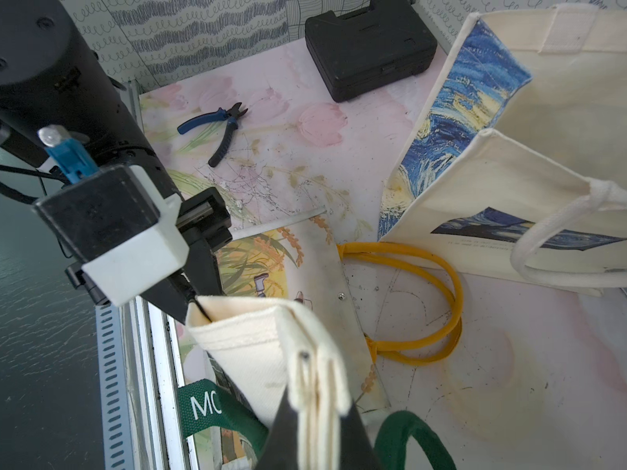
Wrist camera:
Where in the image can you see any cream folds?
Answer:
(319,391)
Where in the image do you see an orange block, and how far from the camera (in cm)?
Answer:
no orange block visible
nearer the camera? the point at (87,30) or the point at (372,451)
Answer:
the point at (372,451)
